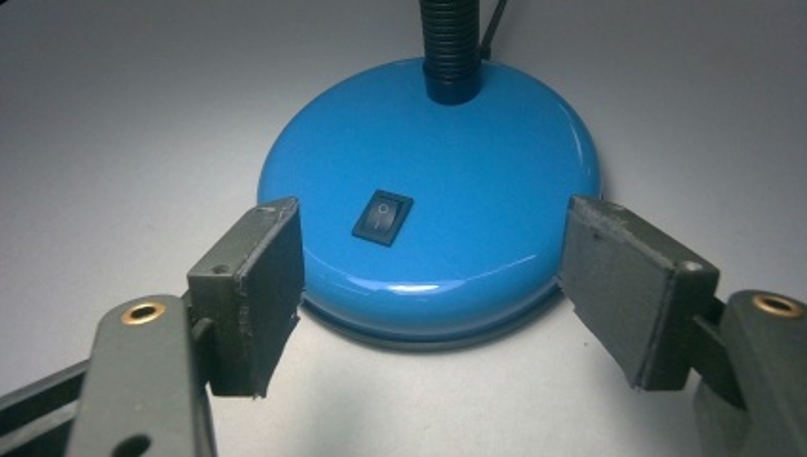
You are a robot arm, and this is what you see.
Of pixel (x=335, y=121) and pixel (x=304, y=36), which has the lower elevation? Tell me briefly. Pixel (x=304, y=36) is lower.
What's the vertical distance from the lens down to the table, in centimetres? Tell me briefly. The camera is at 14.3 cm.
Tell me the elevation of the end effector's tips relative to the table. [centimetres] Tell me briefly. The tips are 4.6 cm up.
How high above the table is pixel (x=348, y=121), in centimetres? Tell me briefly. Its height is 2.6 cm.
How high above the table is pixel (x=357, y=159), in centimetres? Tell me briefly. Its height is 2.6 cm.
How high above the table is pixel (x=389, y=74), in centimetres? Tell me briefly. It's 2.6 cm up.
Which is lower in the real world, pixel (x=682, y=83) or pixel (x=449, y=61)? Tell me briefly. It's pixel (x=682, y=83).
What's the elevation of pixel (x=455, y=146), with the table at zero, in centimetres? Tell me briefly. Its height is 2.5 cm.
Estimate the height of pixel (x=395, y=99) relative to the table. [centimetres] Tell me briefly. Its height is 2.6 cm.
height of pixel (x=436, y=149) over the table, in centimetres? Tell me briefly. Its height is 2.5 cm.
